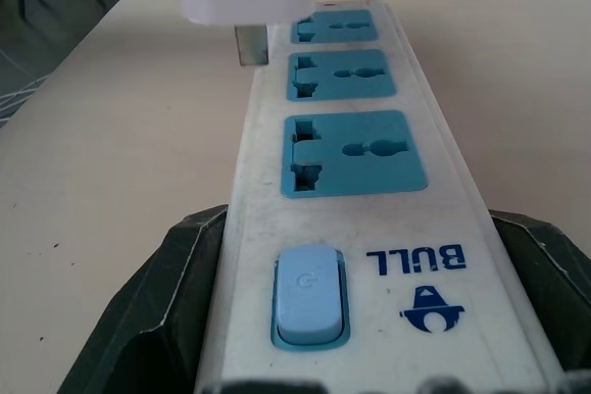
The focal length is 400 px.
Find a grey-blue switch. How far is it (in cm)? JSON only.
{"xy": [309, 308], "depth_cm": 6.5}
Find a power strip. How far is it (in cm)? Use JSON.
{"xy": [434, 304], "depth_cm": 6.6}
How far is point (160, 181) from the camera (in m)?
0.147
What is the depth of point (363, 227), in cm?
7.8
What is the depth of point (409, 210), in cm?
8.0
